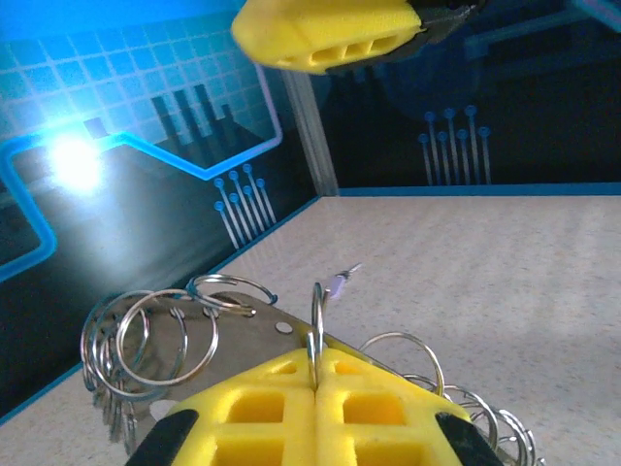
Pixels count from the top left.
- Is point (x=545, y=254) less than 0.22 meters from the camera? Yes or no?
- no
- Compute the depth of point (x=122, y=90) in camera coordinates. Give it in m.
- 0.566 meters or so.
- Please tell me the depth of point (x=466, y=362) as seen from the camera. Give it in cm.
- That's 33.3 centimeters.
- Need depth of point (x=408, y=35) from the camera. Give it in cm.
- Estimated at 13.3 centimeters.
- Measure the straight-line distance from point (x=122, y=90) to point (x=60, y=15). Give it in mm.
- Looks like 113 millimeters.
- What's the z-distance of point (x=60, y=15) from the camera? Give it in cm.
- It's 50.1 centimeters away.
